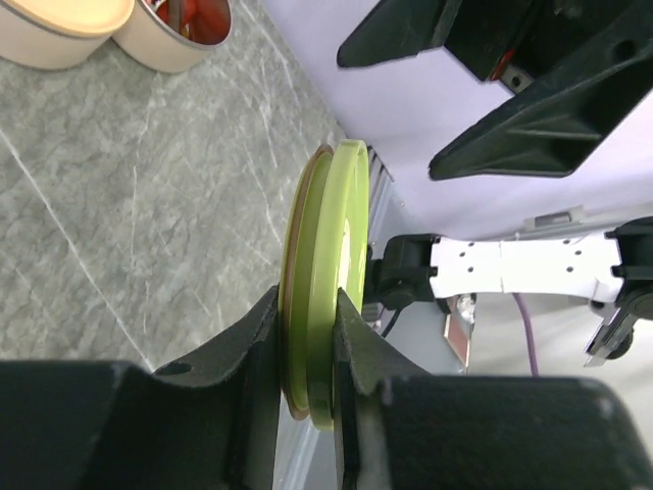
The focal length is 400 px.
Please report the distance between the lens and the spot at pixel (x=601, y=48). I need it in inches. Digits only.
5.8
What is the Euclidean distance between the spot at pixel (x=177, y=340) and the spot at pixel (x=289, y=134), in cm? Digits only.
32.2
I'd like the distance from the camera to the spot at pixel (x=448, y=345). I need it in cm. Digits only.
88.6
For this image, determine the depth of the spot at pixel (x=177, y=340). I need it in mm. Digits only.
369
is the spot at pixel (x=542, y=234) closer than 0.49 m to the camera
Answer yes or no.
No
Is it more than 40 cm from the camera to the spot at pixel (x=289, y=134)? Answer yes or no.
Yes
